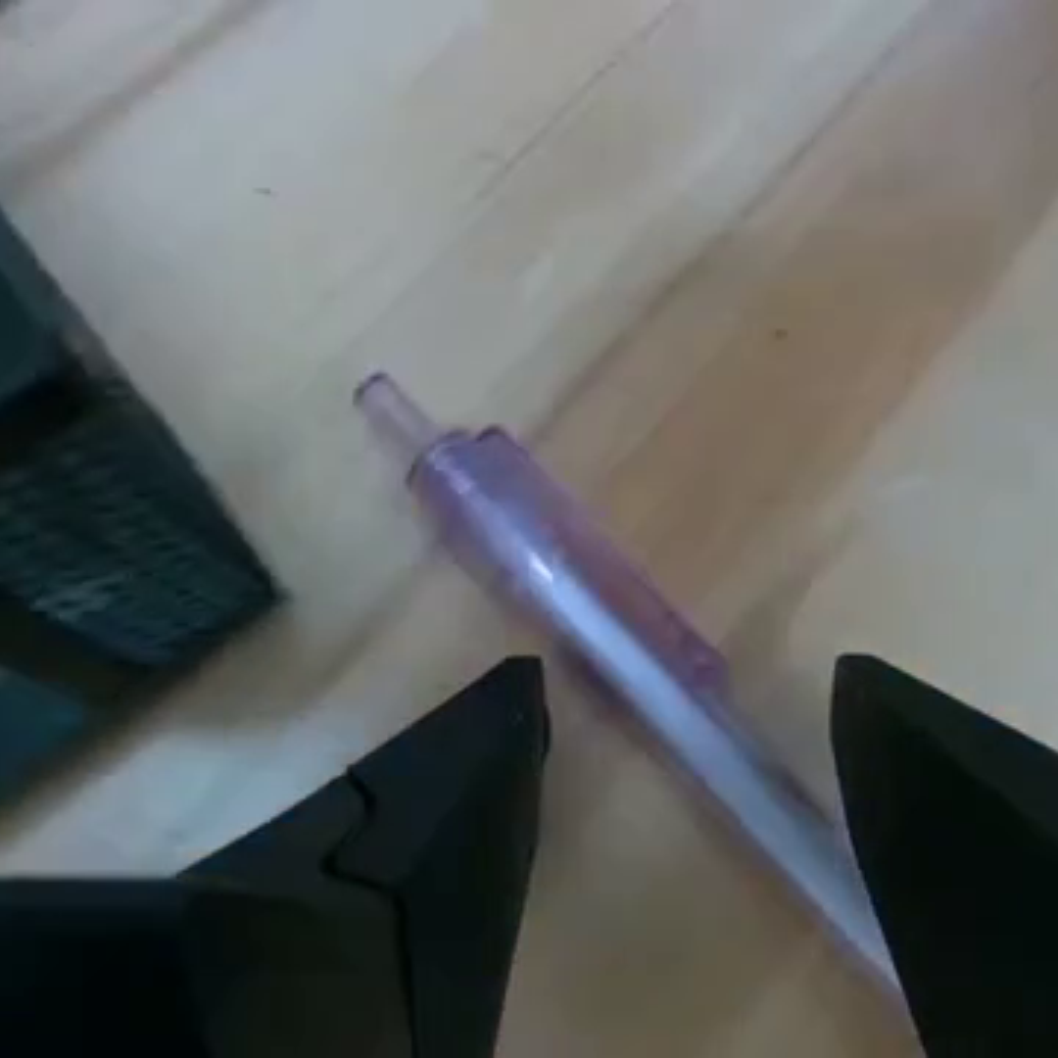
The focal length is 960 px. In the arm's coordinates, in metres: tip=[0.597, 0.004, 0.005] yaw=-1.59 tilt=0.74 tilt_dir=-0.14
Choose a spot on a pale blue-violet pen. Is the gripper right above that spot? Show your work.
Pale blue-violet pen: at (577, 598)
Spot straight below the gripper: (694, 705)
Offset right in the picture ≈ -0.014 m
Offset up in the picture ≈ 0.010 m
Picture right, in the arm's axes = (cos(yaw), sin(yaw)) = (cos(-1.59), sin(-1.59)) = (-0.019, -1.000)
Picture up, in the arm's axes = (-sin(yaw), cos(yaw)) = (1.000, -0.019)
Move = offset right · picture right + offset up · picture up = -0.014 · (-0.019, -1.000) + 0.010 · (1.000, -0.019) = (0.010, 0.014) m
Target = tip + move = (0.597, 0.004) + (0.010, 0.014) = (0.607, 0.018) m
Distance to move = √(0.010² + 0.014²) = 0.017 m
Lined up (within 0.02 m)? 0.017 < 0.02, so yes
